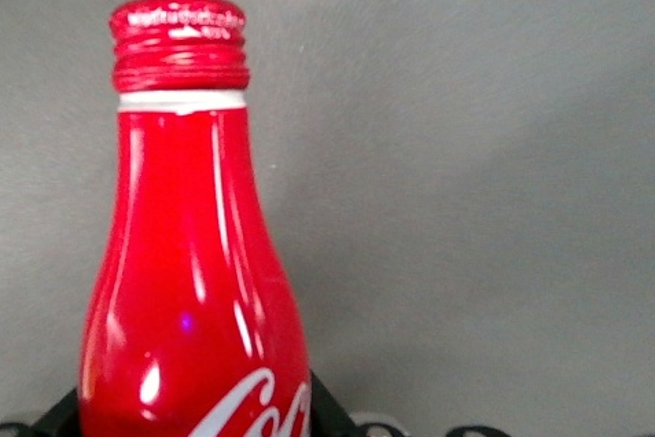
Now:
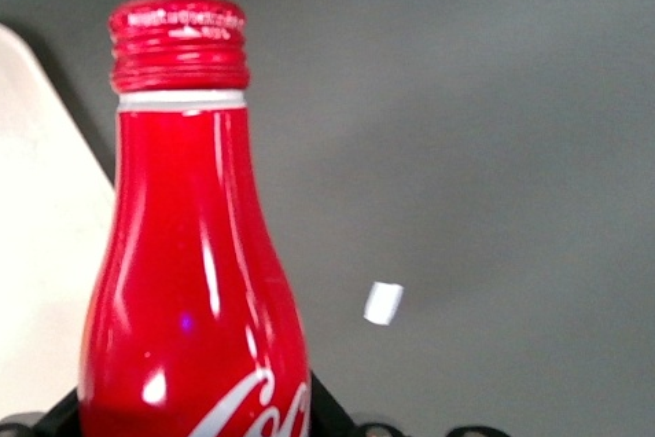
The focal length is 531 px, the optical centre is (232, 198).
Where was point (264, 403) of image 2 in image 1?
moved
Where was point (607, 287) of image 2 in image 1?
[641, 360]
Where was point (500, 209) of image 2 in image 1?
[410, 246]
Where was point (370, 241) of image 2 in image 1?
hidden
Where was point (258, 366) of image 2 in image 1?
moved
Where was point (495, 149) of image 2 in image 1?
[377, 143]
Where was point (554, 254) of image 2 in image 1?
[526, 313]
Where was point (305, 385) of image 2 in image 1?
on the gripper
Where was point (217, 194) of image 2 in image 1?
moved
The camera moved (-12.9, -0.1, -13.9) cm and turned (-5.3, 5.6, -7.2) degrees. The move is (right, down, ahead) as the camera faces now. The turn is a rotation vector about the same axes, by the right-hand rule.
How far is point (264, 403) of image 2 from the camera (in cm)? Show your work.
Match in image 1: it moved, so can't triangulate
Depth ≈ 10.2 cm
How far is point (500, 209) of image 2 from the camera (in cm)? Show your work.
Match in image 1: (410, 246)
Lens distortion: small
Without the rotation = (410, 246) rotated by (5.3, -5.6, 7.2) degrees = (349, 214)
Parallax in x = 349 − 500 = -151 px
Pixels from centre = 349 − 232 = 117 px
Depth = (focal length × move right − pixels from centre × move ahead) ÷ parallax = (531 × (-12.9) − 117 × (-13.9)) ÷ (-151) = (-6849.9 − (-1626.3)) ÷ (-151) = -5223.6 ÷ (-151) = 34.6 cm
